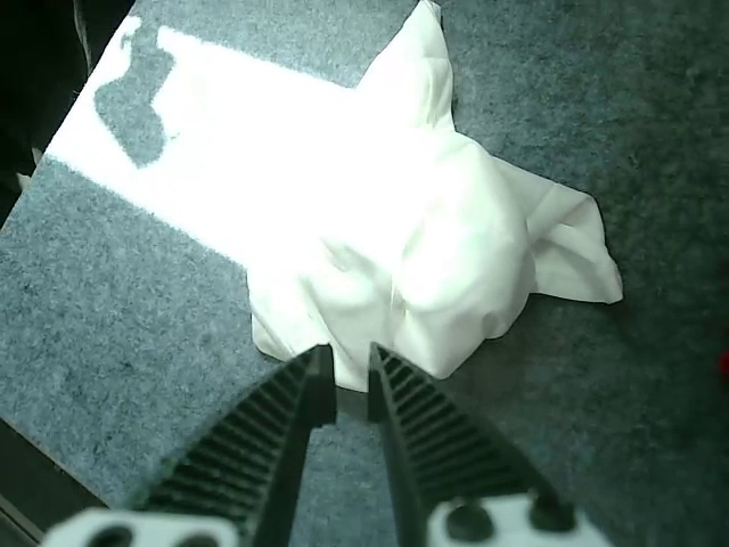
Report the depth value at the spot at pixel (89, 241). -> Approximately 0.372 metres.
Please tell me the depth of the spot at pixel (611, 253) as seen from the camera. -> It's roughly 0.278 metres from the lens.
Okay, how far behind the spot at pixel (698, 163) does the spot at pixel (213, 78) sit? -> The spot at pixel (213, 78) is 0.099 metres farther back.
distance camera the spot at pixel (533, 315) -> Roughly 0.282 metres from the viewpoint.
